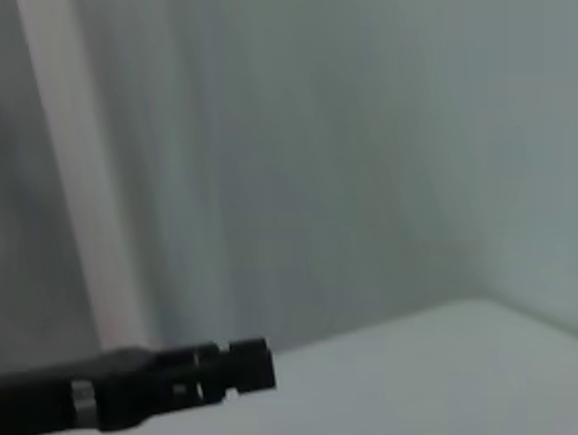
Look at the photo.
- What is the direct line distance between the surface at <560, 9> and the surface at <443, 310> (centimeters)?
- 25.5 cm
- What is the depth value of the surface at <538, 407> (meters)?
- 0.732 m
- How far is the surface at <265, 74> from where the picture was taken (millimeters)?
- 1112 mm
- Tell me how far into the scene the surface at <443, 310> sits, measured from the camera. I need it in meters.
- 0.906 m
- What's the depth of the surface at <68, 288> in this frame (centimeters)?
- 152.2 cm
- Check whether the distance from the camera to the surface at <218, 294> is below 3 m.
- Yes
